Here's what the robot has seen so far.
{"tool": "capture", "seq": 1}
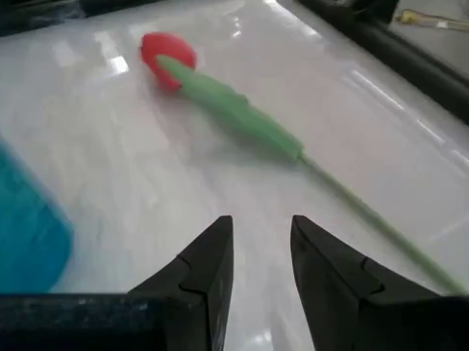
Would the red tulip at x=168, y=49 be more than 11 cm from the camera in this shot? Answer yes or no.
yes
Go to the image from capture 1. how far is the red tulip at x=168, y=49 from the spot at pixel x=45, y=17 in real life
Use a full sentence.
As the crow flies, the spot at pixel x=45, y=17 to the red tulip at x=168, y=49 is 18.3 cm.
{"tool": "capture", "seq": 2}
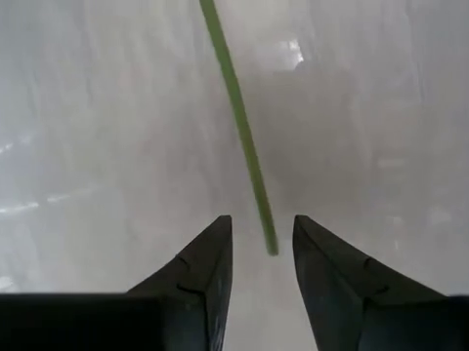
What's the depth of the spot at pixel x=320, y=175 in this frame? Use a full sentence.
From where the picture was taken, the spot at pixel x=320, y=175 is about 12.2 cm away.
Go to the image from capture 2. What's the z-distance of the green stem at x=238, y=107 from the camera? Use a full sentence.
The scene depth at the green stem at x=238, y=107 is 12.0 cm.
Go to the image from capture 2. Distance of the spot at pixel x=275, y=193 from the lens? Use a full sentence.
In camera coordinates, the spot at pixel x=275, y=193 has a depth of 12.6 cm.
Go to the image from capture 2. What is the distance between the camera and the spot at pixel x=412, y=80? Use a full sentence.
The estimated depth of the spot at pixel x=412, y=80 from the camera is 11.0 cm.
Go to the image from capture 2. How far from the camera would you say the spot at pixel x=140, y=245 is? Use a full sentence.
The spot at pixel x=140, y=245 is at a depth of 13.7 cm.
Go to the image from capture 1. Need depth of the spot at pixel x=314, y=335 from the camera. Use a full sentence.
From where the picture was taken, the spot at pixel x=314, y=335 is about 8.3 cm away.
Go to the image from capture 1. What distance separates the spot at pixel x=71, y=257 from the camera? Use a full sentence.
Measured from the camera, the spot at pixel x=71, y=257 is 16.5 cm away.
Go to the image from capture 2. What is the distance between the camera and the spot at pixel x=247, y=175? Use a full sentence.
The camera sees the spot at pixel x=247, y=175 at a depth of 12.5 cm.
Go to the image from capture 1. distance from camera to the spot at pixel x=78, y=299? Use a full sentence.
The scene depth at the spot at pixel x=78, y=299 is 3.5 cm.
